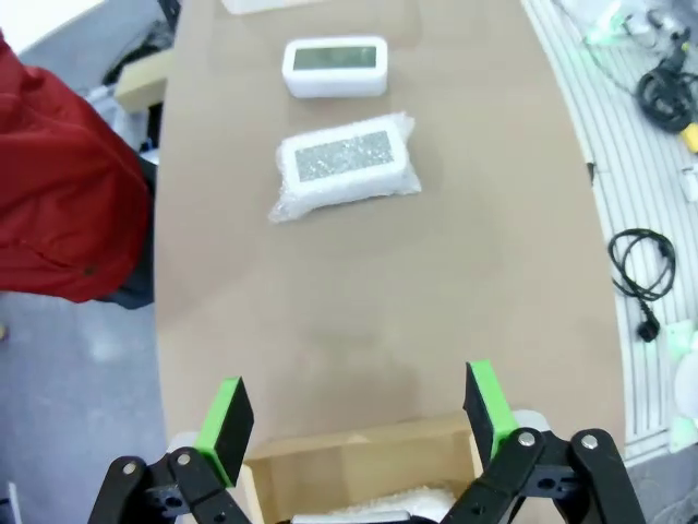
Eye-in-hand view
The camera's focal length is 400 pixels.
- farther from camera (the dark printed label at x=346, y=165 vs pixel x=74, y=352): pixel x=74, y=352
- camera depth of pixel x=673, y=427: 0.50 m
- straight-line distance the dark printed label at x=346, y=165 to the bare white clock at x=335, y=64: 0.15 m
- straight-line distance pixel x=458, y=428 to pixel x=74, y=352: 1.78 m
